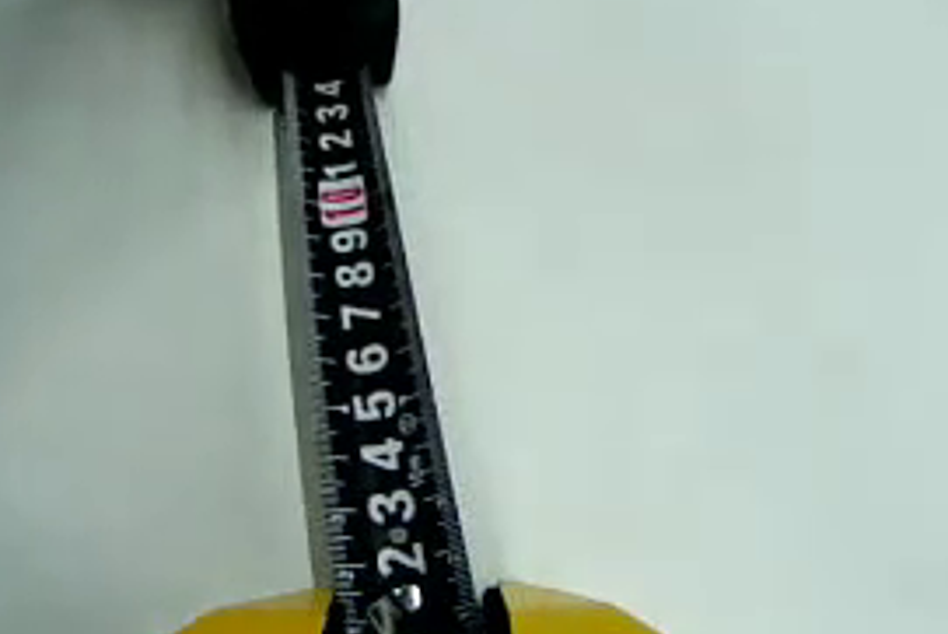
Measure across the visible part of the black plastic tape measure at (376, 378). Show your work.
Physical span ≈ 2.6 cm
Edges: (298, 395), (425, 368)
Span in the image = √((425 − 298)² + (395 − 368)²) = 130 px
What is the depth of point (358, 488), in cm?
13.1
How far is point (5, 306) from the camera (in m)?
0.17
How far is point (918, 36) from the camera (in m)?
0.22
